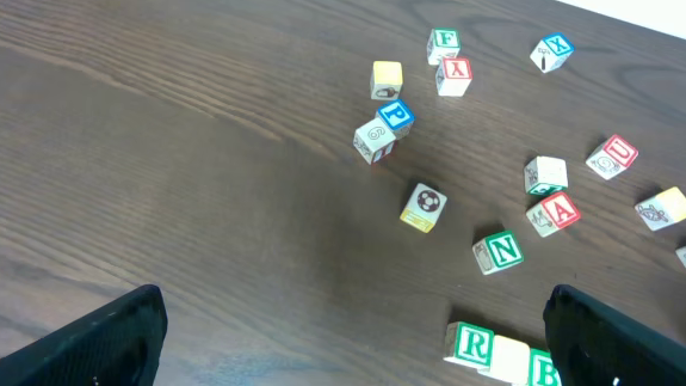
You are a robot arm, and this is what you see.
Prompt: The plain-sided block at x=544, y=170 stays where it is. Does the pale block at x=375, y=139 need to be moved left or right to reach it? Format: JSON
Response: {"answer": "right"}

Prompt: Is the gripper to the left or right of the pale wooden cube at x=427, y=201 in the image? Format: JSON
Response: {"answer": "left"}

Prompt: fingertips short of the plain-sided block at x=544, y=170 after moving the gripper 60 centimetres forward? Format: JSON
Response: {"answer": false}

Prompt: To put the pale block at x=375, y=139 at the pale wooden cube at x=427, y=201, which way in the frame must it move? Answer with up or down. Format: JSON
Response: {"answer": "down"}

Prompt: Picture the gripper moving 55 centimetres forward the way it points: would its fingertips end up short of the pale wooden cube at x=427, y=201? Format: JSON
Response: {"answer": false}

